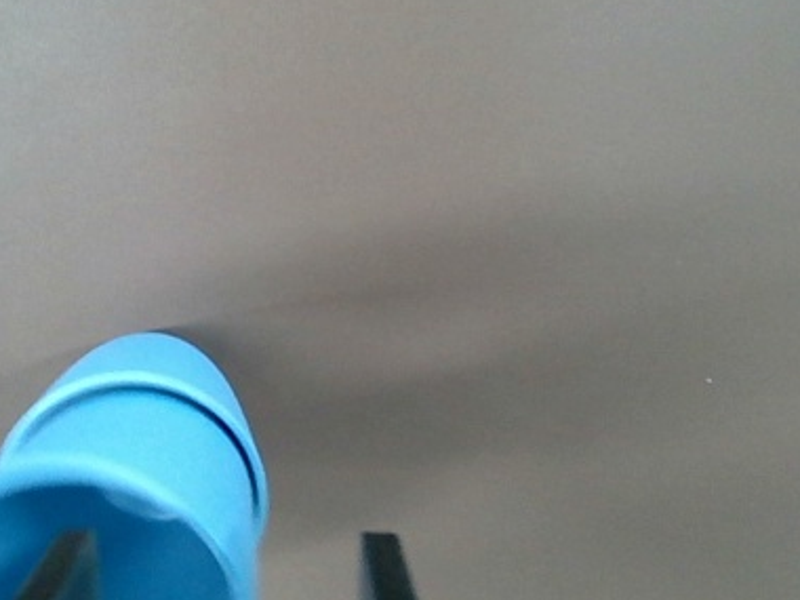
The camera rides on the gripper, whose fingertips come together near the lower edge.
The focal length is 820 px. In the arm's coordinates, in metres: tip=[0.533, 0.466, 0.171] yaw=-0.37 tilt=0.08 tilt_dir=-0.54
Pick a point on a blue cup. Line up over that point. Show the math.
Blue cup: at (135, 451)
Spot straight below the gripper: (231, 542)
Offset right in the picture ~ -0.021 m
Offset up in the picture ~ 0.018 m
Picture right, in the arm's axes = (cos(yaw), sin(yaw)) = (cos(-0.37), sin(-0.37)) = (0.932, -0.362)
Picture up, in the arm's axes = (-sin(yaw), cos(yaw)) = (0.362, 0.932)
Move = offset right * picture right + offset up * picture up = -0.021 * (0.932, -0.362) + 0.018 * (0.362, 0.932) = (-0.013, 0.024) m
Target = tip + move = (0.533, 0.466) + (-0.013, 0.024) = (0.520, 0.490) m
Distance to move = sqrt((-0.013)**2 + 0.024**2) = 0.027 m
Lined up already (within 0.02 m)? 0.027 >= 0.02, so no
